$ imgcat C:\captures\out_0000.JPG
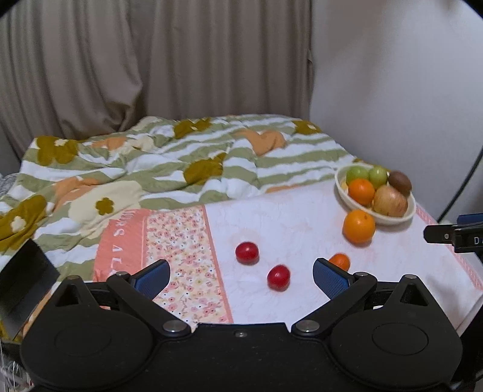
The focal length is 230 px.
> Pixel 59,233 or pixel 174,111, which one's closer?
pixel 59,233
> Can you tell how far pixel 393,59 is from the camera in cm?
approximately 67.1 cm
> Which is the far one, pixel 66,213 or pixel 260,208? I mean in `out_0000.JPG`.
pixel 66,213
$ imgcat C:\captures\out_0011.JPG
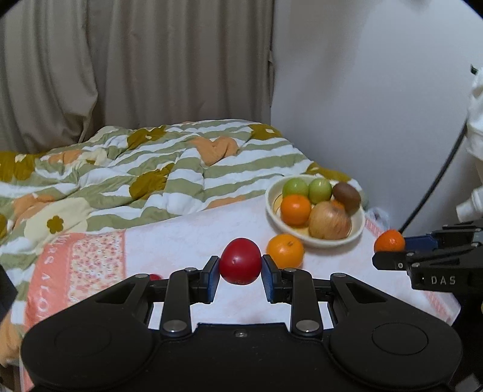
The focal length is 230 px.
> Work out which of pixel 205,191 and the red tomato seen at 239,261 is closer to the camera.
the red tomato seen at 239,261
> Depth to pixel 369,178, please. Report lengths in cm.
approximately 87.6 cm
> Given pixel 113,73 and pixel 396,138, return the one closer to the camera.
pixel 396,138
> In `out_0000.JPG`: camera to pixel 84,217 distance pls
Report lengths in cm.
approximately 61.3 cm
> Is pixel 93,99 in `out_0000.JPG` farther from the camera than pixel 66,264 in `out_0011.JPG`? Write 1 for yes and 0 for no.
1
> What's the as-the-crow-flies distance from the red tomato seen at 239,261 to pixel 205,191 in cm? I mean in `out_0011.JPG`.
approximately 67.2 cm
